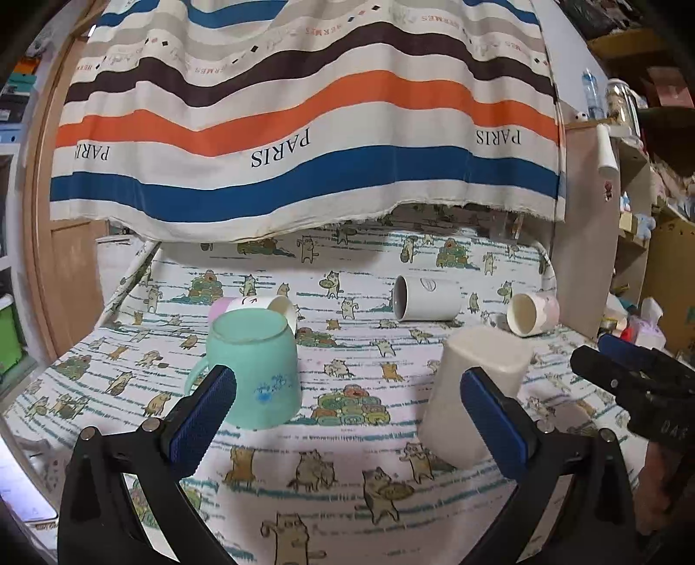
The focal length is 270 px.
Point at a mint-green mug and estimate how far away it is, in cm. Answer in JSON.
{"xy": [252, 342], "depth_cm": 19.5}
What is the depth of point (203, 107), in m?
0.387
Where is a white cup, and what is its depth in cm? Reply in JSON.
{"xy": [418, 297], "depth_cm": 43.5}
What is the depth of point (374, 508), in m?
0.142
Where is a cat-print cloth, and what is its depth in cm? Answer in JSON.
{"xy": [343, 483], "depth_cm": 16.4}
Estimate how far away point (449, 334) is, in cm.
42.7
